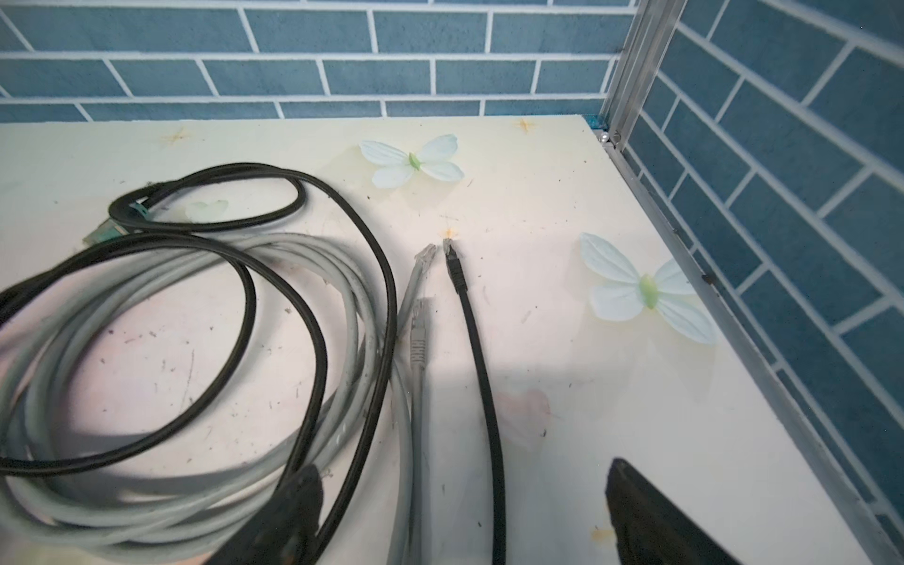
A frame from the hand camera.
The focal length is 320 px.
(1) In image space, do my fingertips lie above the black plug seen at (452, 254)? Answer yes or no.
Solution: No.
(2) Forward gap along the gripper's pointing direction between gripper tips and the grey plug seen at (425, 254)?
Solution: 16.3 cm.
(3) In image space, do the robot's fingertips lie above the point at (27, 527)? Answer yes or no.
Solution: Yes.
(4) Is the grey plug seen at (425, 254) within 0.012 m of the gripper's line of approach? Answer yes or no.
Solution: No.
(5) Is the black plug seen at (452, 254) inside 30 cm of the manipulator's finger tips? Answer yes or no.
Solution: Yes.
